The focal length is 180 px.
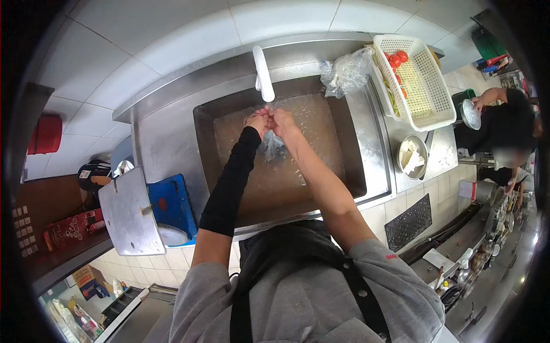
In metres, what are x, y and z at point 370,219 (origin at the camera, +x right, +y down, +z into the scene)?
(0.938, 0.451, 1.611)

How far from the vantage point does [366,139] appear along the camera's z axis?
0.62 meters

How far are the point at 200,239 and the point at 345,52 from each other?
78.1cm

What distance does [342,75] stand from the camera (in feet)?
1.84

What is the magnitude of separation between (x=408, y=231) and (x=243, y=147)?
2.02 metres

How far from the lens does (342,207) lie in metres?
0.36

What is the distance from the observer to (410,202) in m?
1.52

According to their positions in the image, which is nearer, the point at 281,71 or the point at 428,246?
the point at 281,71

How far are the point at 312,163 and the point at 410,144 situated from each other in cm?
46.9

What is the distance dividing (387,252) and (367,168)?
44.5 cm

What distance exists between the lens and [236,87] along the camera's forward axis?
624 millimetres

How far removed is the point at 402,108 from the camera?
17.38 inches

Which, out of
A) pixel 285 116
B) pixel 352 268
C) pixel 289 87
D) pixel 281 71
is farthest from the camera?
pixel 289 87

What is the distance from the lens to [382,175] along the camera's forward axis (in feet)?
2.07

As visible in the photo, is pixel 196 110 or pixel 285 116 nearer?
pixel 285 116

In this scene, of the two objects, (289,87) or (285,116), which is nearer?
(285,116)

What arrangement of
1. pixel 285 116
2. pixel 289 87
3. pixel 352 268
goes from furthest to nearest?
pixel 289 87 > pixel 285 116 > pixel 352 268

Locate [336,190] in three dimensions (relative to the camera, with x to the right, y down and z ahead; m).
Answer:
(0.127, 0.034, 0.386)

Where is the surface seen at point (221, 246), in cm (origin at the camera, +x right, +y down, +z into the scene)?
(-11.7, 14.0, 31.6)

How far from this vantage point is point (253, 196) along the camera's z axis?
2.998 ft

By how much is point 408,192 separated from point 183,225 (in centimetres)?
197.7

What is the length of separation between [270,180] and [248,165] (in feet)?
1.46

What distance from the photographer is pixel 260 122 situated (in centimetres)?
49.8
